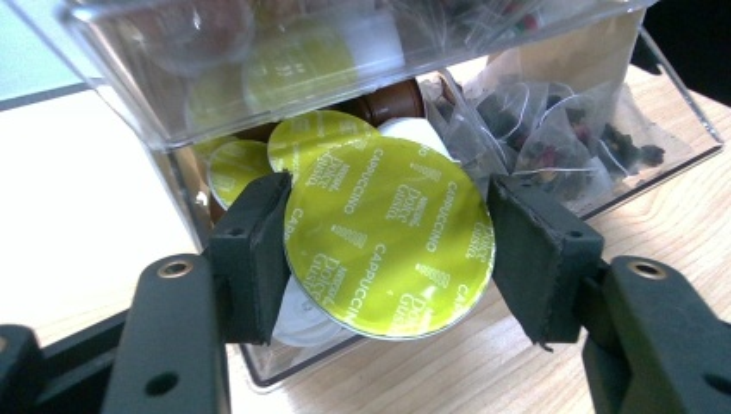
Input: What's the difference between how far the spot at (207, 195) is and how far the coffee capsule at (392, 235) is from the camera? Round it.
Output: Roughly 8 cm.
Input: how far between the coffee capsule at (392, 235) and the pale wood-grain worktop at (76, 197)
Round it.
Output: Around 31 cm.
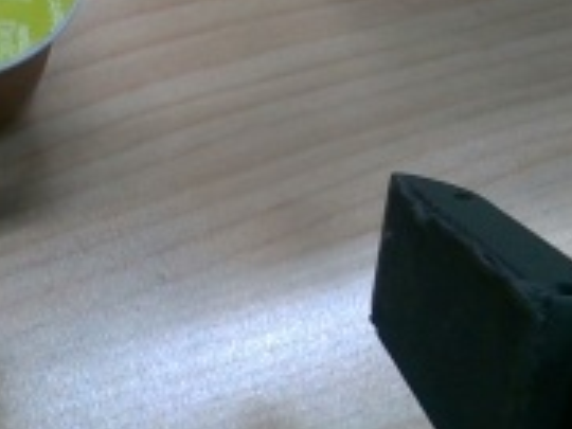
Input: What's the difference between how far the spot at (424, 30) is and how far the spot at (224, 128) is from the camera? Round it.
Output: Roughly 4 cm.
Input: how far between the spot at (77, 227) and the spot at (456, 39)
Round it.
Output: Around 12 cm.
